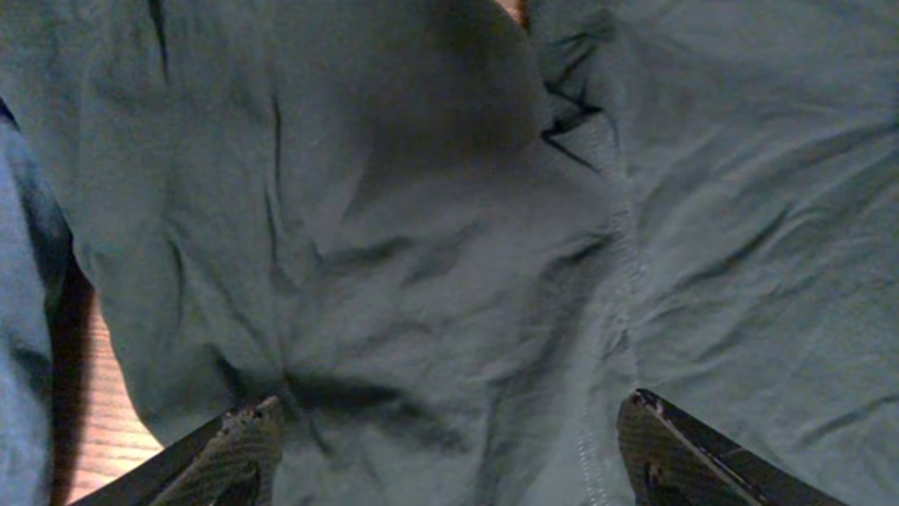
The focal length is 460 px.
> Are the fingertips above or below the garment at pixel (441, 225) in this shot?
below
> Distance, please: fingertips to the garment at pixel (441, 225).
~6.6 in
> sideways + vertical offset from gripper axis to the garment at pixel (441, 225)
0.2 in to the left, 1.0 in down
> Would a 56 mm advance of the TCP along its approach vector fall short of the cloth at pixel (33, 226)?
yes
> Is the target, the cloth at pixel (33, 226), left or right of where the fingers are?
left
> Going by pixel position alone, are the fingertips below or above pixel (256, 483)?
above
